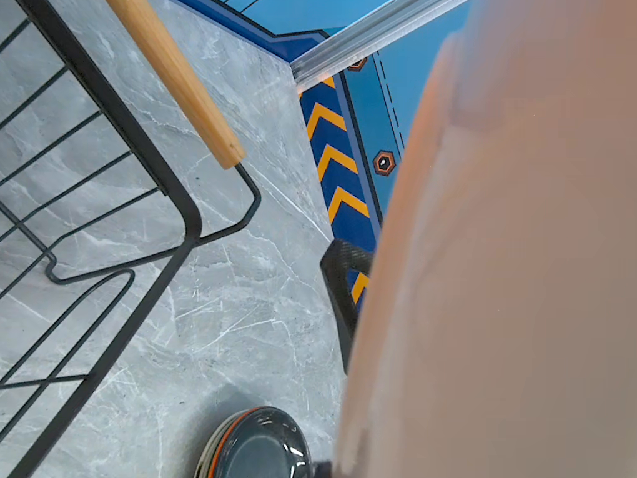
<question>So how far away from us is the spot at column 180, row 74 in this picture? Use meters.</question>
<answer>0.246m</answer>
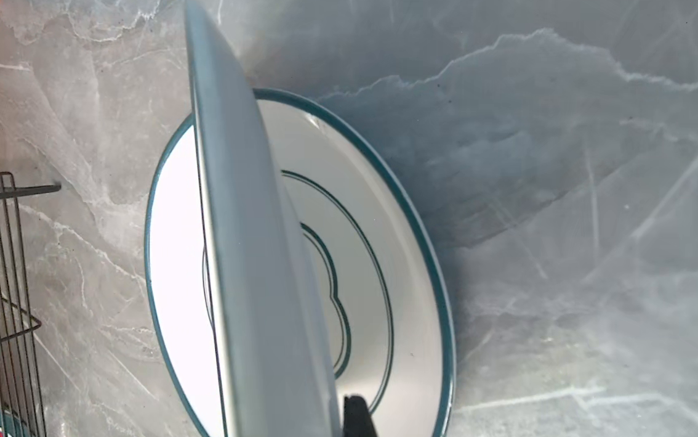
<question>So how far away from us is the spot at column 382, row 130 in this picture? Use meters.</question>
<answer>0.159m</answer>
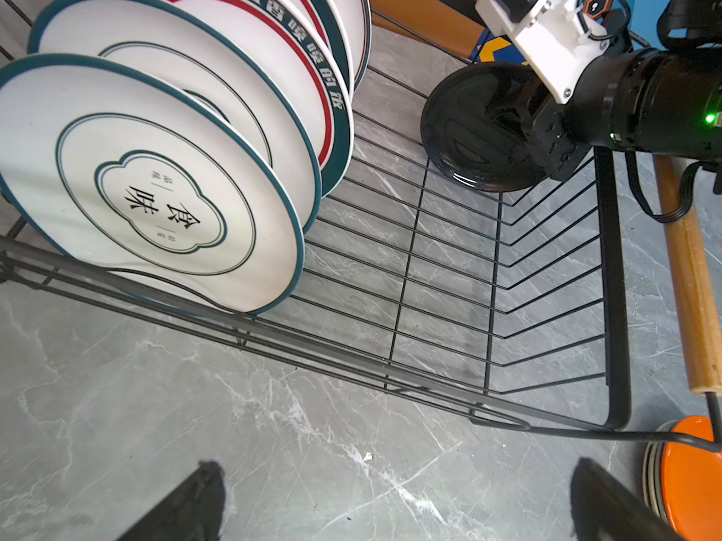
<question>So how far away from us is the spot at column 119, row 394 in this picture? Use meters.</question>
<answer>0.278m</answer>
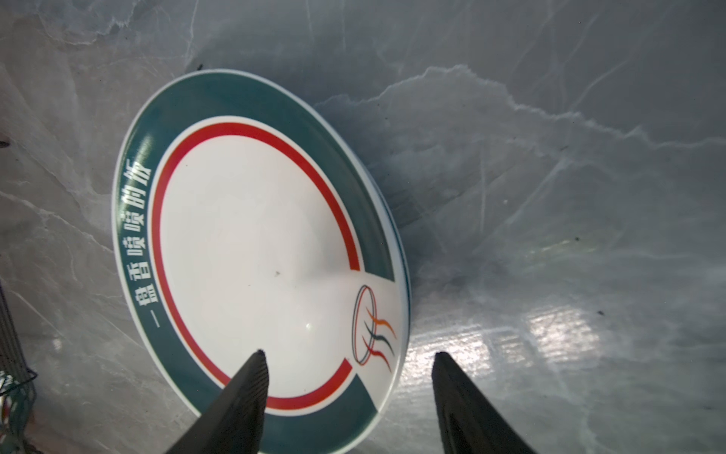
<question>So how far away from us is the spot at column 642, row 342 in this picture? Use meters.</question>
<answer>0.095m</answer>
